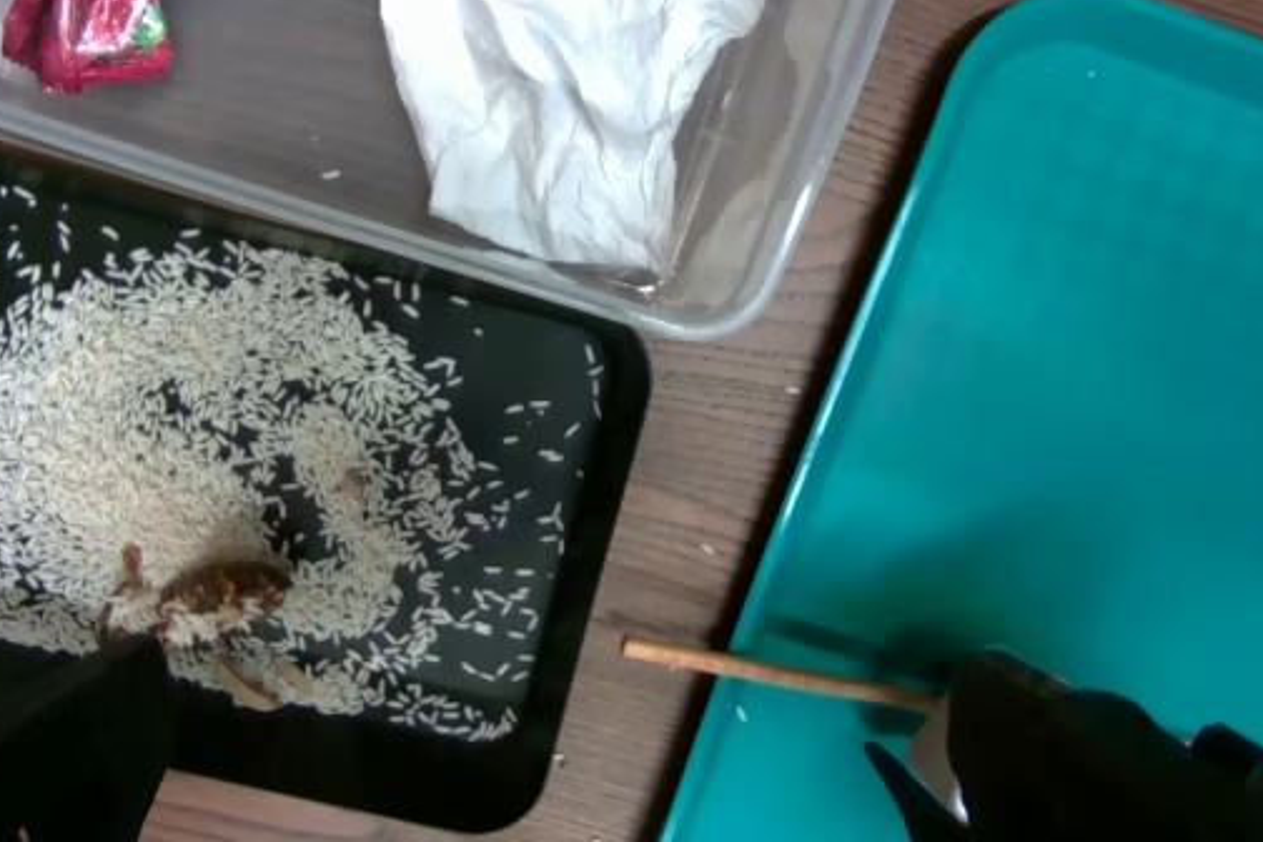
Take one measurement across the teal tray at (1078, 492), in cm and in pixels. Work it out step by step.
Physical size ≈ 24.1 cm
Edge pixels: (1066, 676), (1251, 38)
Size in the image = √((1251 − 1066)² + (676 − 38)²) = 664 px
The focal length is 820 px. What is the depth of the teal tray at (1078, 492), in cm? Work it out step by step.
Depth = focal length × physical size / size in the image = 820 × 24.1 / 664 = 29.8 cm
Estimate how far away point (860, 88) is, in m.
0.288
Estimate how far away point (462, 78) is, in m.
0.267
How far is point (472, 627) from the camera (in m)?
0.310
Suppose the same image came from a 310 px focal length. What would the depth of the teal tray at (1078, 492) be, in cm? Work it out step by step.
Depth = focal length × physical size / size in the image = 310 × 24.1 / 664 = 11.3 cm
